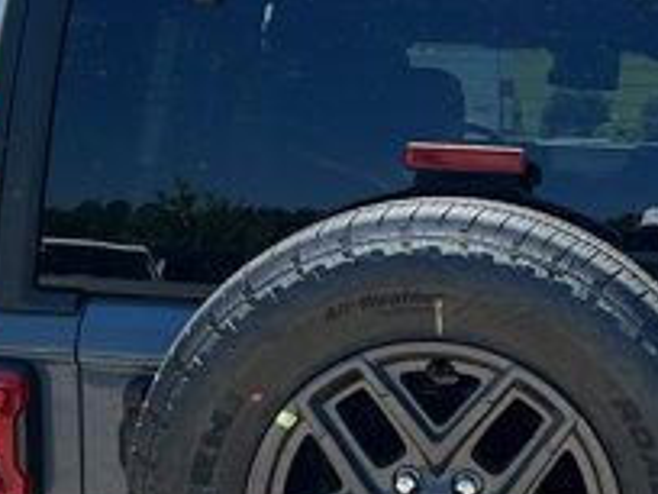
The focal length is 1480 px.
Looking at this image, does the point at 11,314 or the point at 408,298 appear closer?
the point at 408,298

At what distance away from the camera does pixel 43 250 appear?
8.93 feet

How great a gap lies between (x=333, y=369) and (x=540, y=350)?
0.32 meters

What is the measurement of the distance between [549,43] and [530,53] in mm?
38

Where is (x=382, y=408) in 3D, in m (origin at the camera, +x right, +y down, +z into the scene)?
(0.08, 0.25, 2.27)

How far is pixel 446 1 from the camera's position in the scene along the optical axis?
264 centimetres

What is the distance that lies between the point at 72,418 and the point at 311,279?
0.66m

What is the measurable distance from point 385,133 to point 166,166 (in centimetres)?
40

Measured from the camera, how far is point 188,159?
2703 mm

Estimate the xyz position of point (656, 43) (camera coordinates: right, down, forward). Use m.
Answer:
(0.58, -0.36, 2.58)

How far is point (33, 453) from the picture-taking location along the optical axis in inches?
105

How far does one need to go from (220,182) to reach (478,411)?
0.71 m

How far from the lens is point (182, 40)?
273 centimetres

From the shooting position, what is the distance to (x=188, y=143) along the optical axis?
2.70m

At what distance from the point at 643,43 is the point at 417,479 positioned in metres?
0.88

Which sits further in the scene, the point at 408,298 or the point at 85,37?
the point at 85,37

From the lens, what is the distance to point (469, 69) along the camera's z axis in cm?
262

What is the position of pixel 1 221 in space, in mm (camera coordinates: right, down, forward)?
(-572, -42, 2716)

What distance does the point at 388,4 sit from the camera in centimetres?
266

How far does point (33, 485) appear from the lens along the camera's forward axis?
2.69 m
